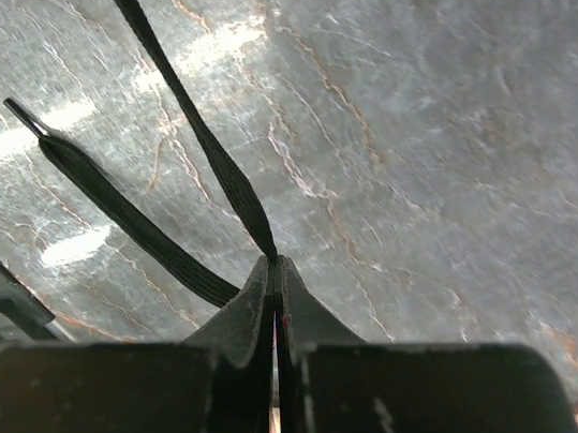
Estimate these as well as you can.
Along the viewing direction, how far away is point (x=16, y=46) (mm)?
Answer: 150
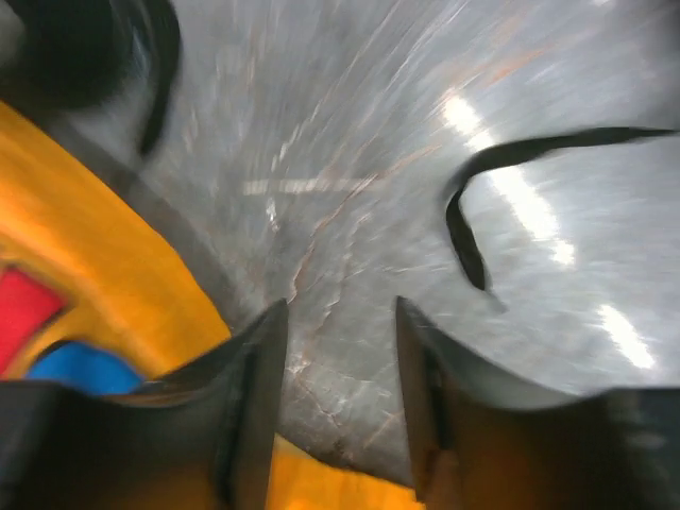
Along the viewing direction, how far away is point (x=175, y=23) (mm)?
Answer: 188
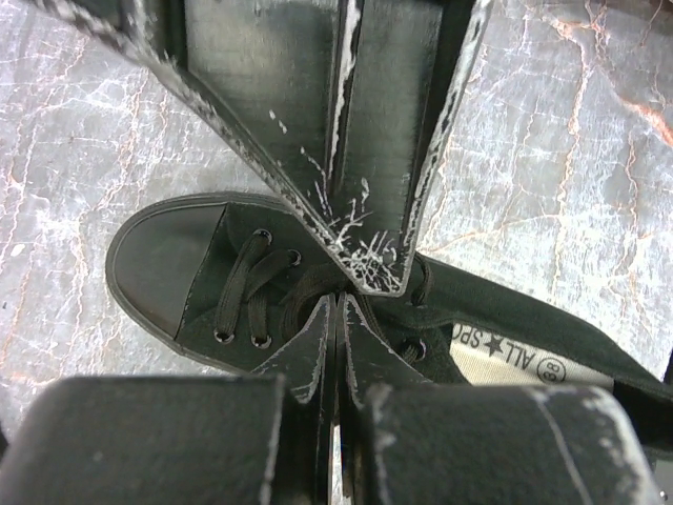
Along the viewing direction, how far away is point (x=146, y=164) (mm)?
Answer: 244
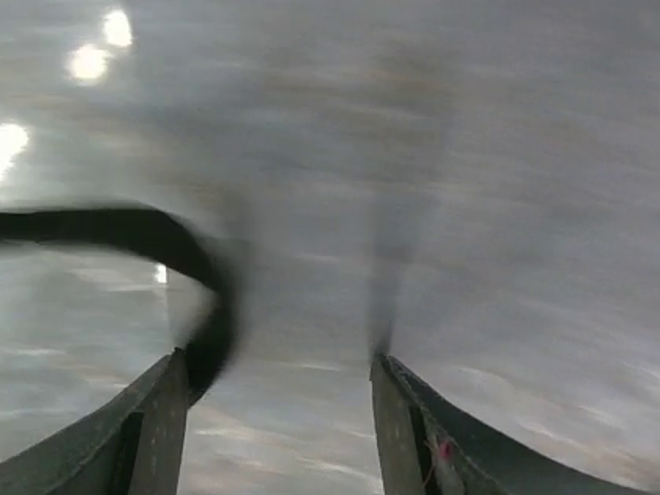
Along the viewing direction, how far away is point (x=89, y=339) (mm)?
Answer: 146
